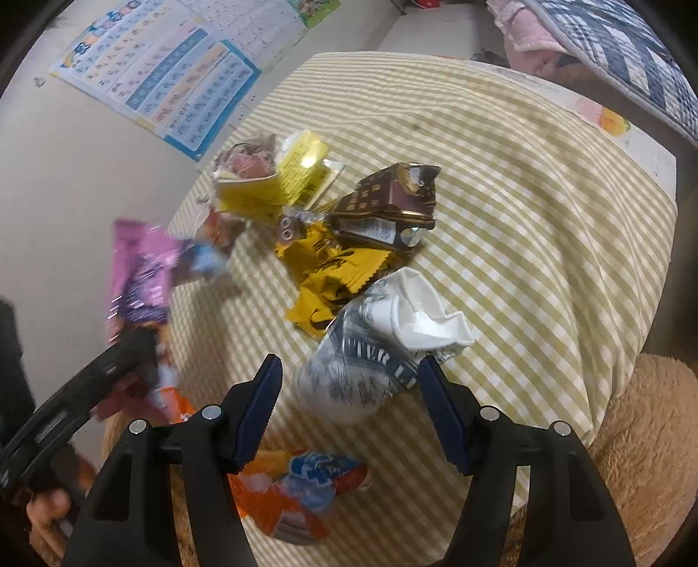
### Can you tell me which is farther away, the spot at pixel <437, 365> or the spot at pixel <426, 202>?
The spot at pixel <426, 202>.

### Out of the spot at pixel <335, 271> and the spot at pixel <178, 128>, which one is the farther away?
The spot at pixel <178, 128>.

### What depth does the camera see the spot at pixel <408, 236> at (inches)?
5.4 in.

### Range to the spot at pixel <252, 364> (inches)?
7.8 in.

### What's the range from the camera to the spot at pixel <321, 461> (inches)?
5.5 in.

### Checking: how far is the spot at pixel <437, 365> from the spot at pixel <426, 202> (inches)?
3.5 in.

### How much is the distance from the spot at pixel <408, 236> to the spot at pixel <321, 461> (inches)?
5.5 in.

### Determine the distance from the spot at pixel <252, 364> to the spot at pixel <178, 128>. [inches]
26.7 in.

